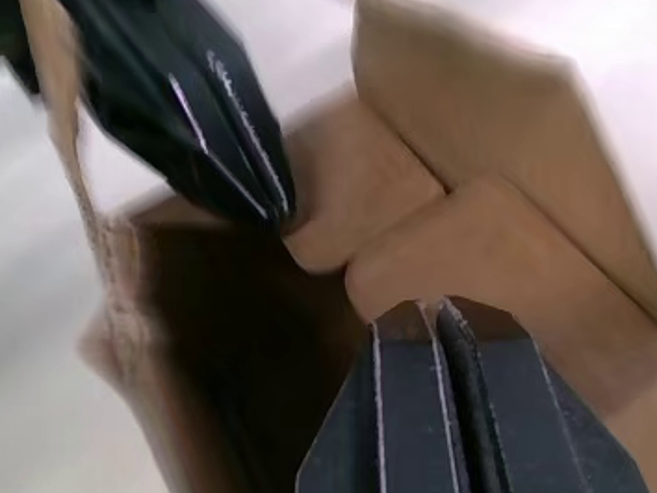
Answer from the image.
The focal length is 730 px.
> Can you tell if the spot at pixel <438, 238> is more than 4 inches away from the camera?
yes
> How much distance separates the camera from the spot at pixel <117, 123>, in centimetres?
around 15.4 centimetres
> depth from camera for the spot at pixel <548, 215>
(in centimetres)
around 11.9 centimetres
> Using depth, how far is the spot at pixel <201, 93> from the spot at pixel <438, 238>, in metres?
around 0.058 metres
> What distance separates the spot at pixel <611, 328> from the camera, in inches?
around 4.2 inches
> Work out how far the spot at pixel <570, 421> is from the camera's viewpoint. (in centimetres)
around 6.7 centimetres
